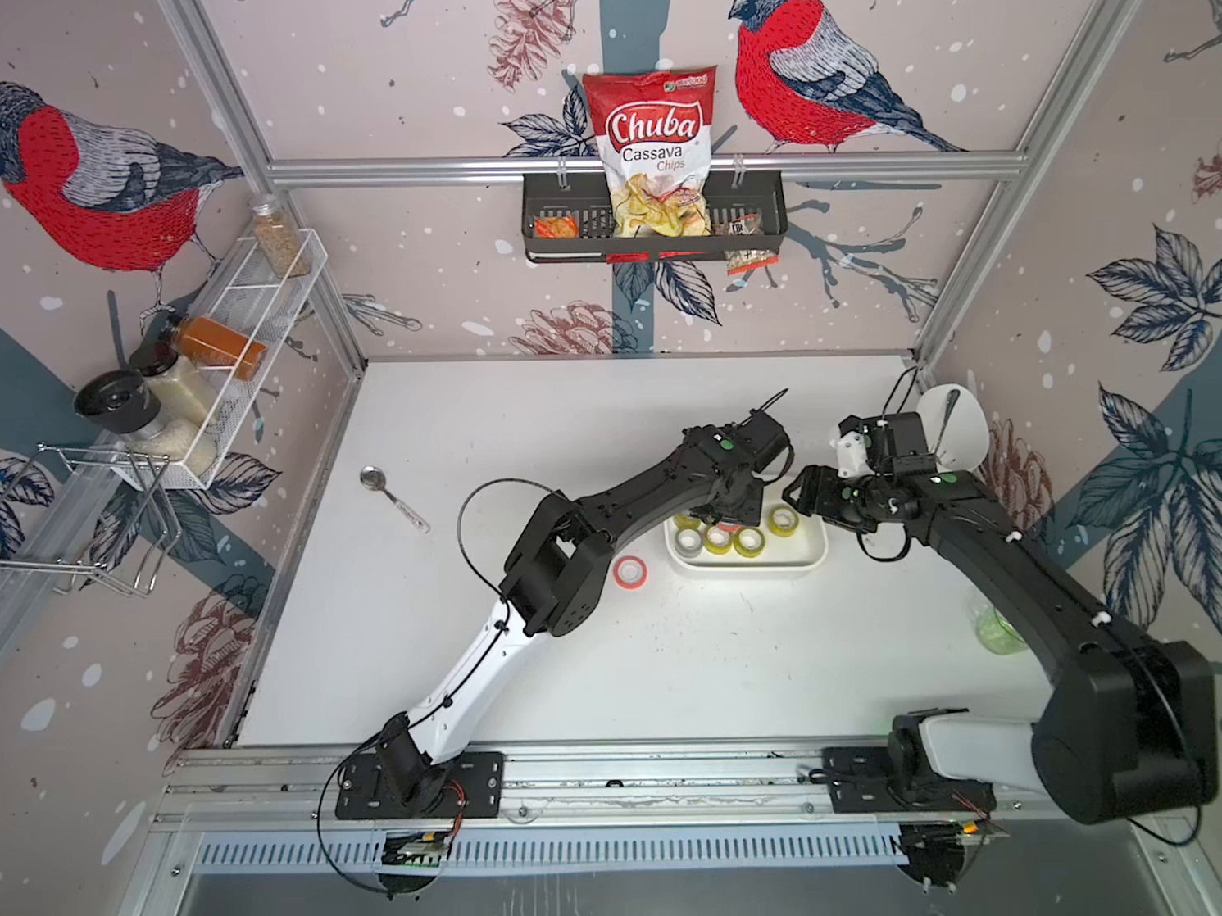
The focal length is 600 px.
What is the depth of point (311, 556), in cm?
96.7
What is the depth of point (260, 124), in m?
0.897
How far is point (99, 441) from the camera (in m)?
0.646
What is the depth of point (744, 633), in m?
0.879
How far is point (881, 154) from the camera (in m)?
0.960
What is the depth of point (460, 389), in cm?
120.6
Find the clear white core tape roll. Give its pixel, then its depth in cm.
(689, 542), 95.2 cm
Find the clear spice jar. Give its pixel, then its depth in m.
(282, 234), 0.858 m
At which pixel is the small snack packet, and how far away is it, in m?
(735, 262), 0.913 m
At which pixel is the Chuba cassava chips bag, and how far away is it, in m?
(652, 128), 0.820 m
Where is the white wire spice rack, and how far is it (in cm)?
(181, 433), 64.4 cm
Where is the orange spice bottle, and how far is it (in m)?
(200, 339), 0.720 m
